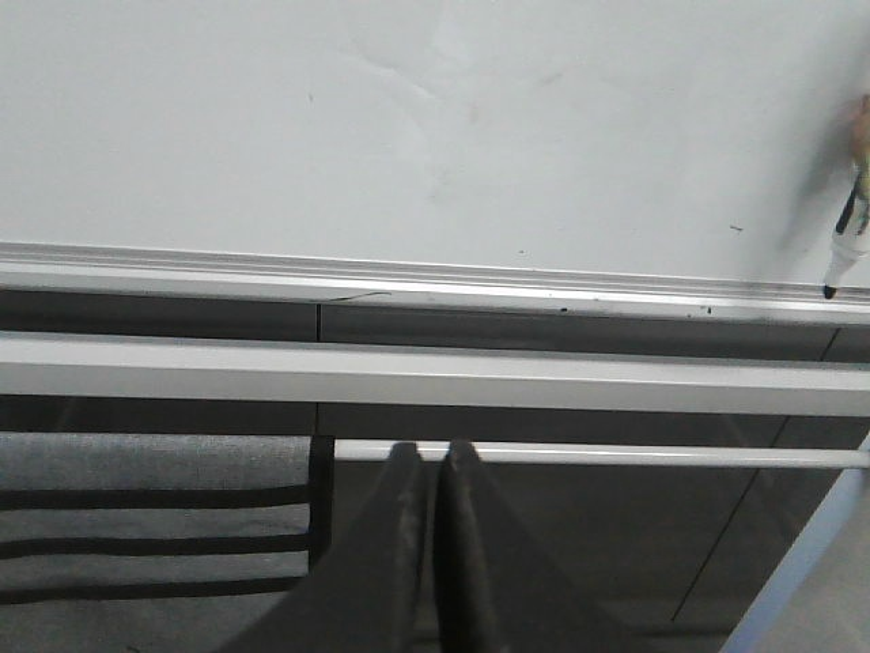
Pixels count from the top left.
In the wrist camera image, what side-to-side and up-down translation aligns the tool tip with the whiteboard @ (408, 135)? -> left by 0.7 cm, then up by 4.3 cm
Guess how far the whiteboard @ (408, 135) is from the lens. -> 23.7 cm
